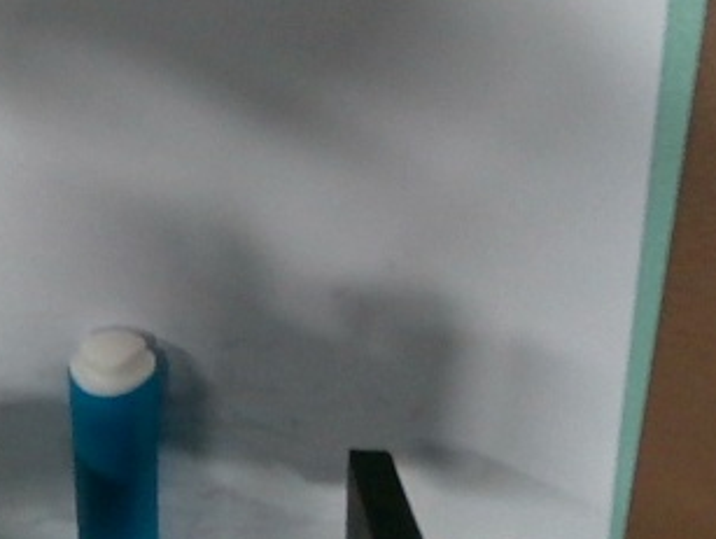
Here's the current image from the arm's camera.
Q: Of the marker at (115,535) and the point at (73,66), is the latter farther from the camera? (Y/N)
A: N.
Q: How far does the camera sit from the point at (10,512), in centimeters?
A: 18.1
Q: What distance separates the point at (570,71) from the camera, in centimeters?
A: 15.2
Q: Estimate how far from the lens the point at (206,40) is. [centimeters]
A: 14.3
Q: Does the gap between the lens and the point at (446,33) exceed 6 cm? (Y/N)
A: Y.
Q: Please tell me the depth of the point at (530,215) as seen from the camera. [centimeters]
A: 16.2
